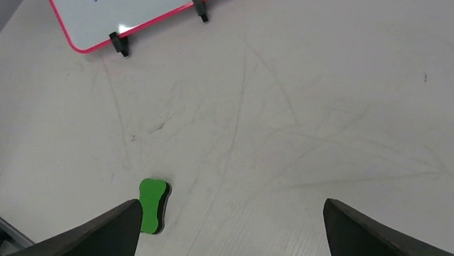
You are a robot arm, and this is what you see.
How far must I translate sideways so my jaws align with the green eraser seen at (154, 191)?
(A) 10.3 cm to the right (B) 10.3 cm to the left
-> (B)
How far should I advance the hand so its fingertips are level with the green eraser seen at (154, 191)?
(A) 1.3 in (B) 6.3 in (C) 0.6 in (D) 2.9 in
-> (B)
